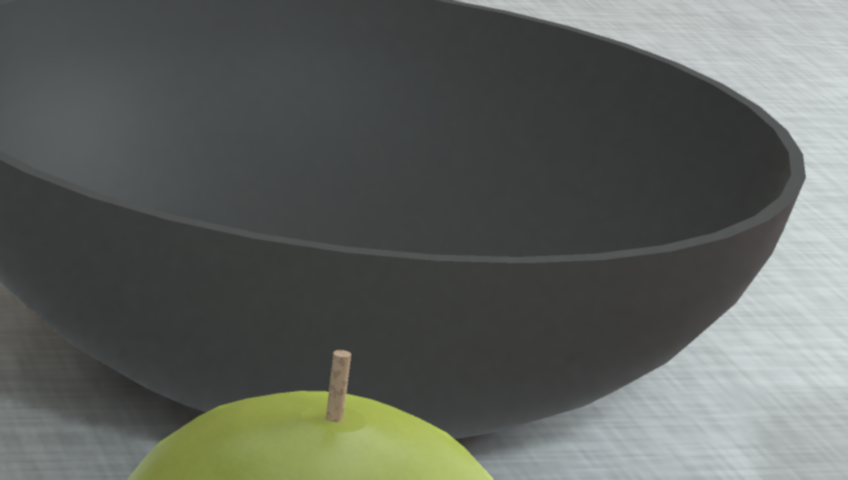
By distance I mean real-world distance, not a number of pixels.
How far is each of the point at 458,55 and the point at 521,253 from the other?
0.177 ft

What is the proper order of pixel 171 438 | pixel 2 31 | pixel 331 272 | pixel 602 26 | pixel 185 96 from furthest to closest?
1. pixel 602 26
2. pixel 185 96
3. pixel 2 31
4. pixel 331 272
5. pixel 171 438

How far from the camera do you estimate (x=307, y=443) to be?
379 mm

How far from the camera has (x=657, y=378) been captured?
58.3 centimetres

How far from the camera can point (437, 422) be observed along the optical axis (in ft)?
1.65

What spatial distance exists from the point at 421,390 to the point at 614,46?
153 millimetres

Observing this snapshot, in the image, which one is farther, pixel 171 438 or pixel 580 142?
pixel 580 142

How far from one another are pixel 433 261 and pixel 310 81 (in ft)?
0.57

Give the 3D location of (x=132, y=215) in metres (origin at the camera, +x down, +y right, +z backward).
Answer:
(-0.004, -0.051, -0.471)

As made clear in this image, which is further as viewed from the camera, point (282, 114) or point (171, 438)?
point (282, 114)

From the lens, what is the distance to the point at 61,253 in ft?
1.59

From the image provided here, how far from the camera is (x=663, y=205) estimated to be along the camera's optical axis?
59.5cm

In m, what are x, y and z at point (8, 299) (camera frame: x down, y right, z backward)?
(0.013, -0.090, -0.579)

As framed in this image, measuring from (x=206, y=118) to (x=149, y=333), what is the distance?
14.2 centimetres

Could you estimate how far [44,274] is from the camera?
493mm

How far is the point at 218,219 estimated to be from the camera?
0.61m

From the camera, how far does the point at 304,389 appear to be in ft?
1.60

